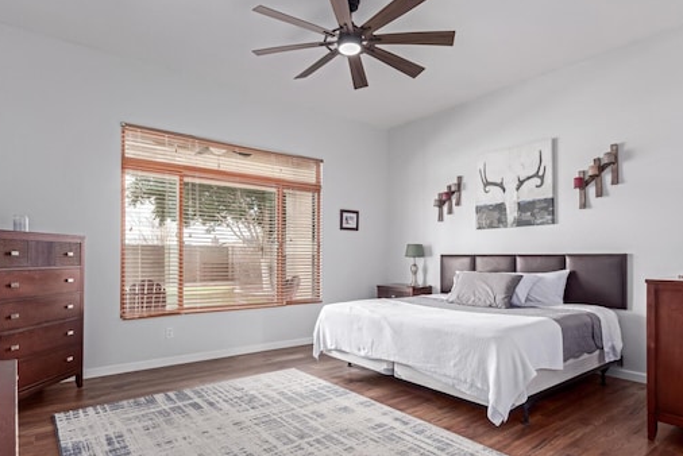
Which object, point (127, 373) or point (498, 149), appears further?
point (498, 149)

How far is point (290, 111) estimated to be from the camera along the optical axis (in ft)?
17.8

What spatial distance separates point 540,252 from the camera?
4633mm

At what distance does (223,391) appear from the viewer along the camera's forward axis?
11.2 ft

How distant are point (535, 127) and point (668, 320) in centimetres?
266

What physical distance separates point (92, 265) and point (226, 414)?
2.02m

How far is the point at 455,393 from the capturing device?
301 centimetres

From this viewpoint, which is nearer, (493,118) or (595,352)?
(595,352)

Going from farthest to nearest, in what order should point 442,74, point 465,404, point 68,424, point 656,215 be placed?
point 442,74 → point 656,215 → point 465,404 → point 68,424

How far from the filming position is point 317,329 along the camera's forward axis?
4.13 metres

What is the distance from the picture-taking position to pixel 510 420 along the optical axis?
9.68 ft

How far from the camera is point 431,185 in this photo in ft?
19.2

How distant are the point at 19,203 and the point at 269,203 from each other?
2519 mm

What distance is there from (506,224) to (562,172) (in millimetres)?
781

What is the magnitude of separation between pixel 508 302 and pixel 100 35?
4372mm

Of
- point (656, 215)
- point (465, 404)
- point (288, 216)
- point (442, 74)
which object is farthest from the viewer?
point (288, 216)

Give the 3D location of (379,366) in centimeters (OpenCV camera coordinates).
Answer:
(32, 117, 357)

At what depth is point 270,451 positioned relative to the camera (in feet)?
7.89

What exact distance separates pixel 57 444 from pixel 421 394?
258 cm

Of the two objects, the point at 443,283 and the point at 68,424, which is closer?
the point at 68,424

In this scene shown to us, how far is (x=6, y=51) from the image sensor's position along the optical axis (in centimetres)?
352

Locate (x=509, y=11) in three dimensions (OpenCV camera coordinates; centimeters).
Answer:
(130, -168, 346)

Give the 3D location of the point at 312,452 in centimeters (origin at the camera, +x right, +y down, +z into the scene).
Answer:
(-17, 130, 240)
